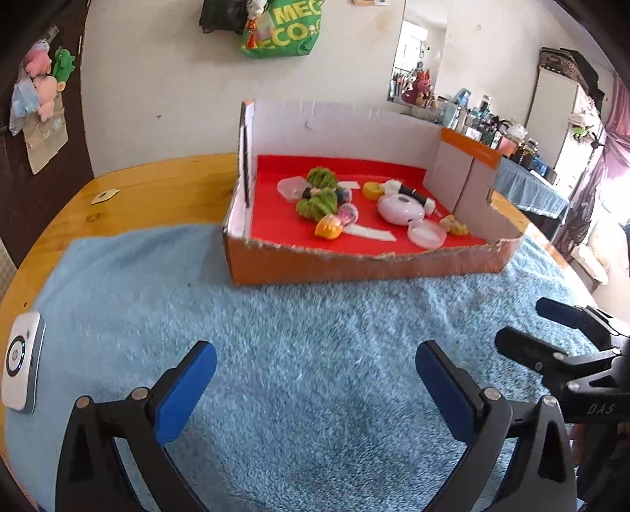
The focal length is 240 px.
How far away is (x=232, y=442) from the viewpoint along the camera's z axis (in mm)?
95

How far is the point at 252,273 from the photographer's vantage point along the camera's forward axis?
15.7cm

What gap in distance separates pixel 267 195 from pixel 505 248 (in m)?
0.254

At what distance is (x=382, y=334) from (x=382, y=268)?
45 mm

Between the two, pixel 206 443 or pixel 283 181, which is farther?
pixel 283 181

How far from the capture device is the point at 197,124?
955 mm

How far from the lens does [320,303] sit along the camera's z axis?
0.165 meters

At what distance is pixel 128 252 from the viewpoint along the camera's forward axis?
176 millimetres

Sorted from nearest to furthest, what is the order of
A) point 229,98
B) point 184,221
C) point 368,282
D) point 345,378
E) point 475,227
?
1. point 345,378
2. point 368,282
3. point 184,221
4. point 475,227
5. point 229,98

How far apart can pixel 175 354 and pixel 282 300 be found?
0.081 metres

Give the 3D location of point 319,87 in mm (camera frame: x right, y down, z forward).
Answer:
(20, -929, 947)

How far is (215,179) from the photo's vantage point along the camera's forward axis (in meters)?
0.305

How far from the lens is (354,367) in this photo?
13.4 cm

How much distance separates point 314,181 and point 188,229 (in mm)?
143

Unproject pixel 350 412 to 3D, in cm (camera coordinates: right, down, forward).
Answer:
(1.9, 7.5, 11.4)

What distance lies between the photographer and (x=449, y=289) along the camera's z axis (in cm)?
18.7

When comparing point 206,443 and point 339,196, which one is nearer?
point 206,443

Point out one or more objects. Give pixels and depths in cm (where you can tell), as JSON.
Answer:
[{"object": "blue towel", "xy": [306, 314], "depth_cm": 15.7}, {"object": "green bag", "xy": [283, 31]}, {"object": "round wooden table", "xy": [157, 188], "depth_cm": 28.0}, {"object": "clear lid", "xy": [427, 236]}, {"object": "yellow toy", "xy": [328, 229], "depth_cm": 19.7}, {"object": "orange cardboard box", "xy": [354, 264], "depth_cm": 14.7}]
